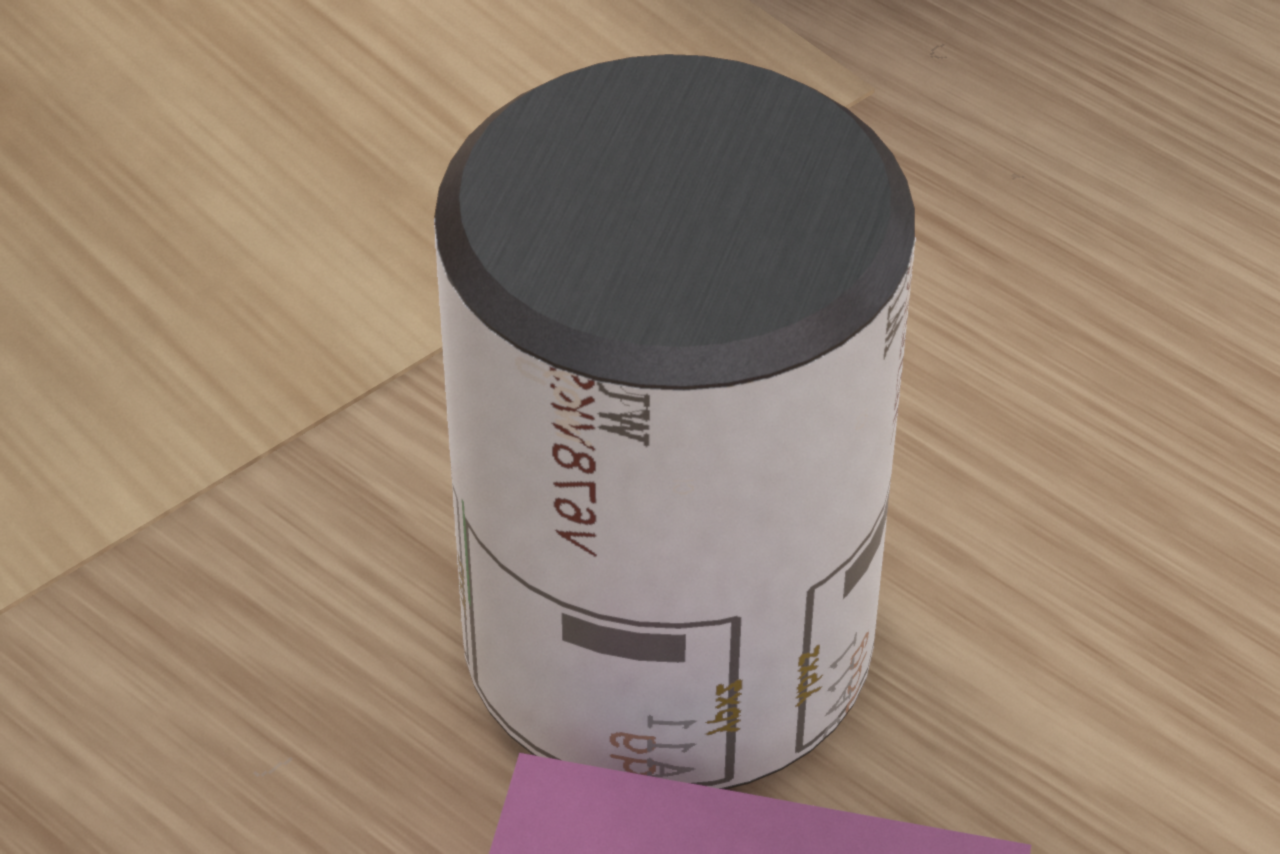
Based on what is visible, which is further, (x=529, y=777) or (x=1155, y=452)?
(x=1155, y=452)

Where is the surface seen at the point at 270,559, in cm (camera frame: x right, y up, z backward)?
(-6.9, -2.5, -52.1)

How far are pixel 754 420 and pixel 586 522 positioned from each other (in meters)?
0.035

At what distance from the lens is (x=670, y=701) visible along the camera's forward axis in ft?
1.510

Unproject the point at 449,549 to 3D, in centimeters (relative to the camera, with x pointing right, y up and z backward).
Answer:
(-3.6, -2.3, -52.3)

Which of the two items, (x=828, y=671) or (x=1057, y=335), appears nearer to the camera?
(x=828, y=671)

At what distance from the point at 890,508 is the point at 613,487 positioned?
0.119 m

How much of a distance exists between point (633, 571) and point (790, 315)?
2.08 inches

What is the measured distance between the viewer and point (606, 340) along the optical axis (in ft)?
1.332

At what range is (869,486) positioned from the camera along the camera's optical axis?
0.448 metres

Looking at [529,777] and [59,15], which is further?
[59,15]

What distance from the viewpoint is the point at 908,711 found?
497 mm

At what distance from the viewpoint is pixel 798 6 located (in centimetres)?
63.2

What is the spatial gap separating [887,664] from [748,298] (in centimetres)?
11.5

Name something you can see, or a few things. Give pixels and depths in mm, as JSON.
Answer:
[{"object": "can", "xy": [672, 411], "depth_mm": 409}]

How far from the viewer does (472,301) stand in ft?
1.365

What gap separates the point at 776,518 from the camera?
0.432m

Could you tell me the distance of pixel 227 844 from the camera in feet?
1.567
